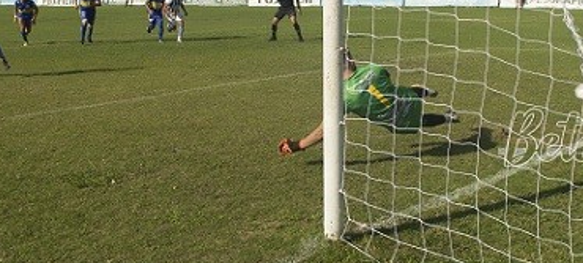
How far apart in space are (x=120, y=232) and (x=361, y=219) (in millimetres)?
1541

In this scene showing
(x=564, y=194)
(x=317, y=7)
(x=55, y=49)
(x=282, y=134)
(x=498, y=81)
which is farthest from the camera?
(x=317, y=7)

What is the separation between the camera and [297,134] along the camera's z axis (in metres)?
8.82

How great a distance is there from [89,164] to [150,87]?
5573 mm

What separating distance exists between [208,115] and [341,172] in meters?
5.11

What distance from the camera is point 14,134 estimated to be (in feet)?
29.6

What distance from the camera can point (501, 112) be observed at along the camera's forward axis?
9806mm

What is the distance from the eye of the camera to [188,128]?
924 cm

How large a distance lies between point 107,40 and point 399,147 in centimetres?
1683

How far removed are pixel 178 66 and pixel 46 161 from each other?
8405 millimetres

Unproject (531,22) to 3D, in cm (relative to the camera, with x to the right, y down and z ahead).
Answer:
(394, -178, 1394)

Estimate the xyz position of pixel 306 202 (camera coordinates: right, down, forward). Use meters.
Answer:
(0.11, 0.50, 6.07)

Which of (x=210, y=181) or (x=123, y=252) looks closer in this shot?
(x=123, y=252)

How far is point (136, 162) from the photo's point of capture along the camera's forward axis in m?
7.49

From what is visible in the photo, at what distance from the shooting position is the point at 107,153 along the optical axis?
7.92m

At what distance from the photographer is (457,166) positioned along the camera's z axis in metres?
7.11

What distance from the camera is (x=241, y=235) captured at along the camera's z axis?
533cm

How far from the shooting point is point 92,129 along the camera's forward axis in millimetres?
9268

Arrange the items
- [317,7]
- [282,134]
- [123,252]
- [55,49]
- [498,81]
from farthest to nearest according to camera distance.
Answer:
[317,7]
[55,49]
[498,81]
[282,134]
[123,252]

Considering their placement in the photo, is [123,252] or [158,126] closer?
[123,252]

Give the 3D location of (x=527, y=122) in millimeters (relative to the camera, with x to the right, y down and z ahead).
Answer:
(2550, -103, 9245)

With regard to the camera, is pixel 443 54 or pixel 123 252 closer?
pixel 123 252

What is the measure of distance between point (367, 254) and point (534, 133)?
4.45 meters
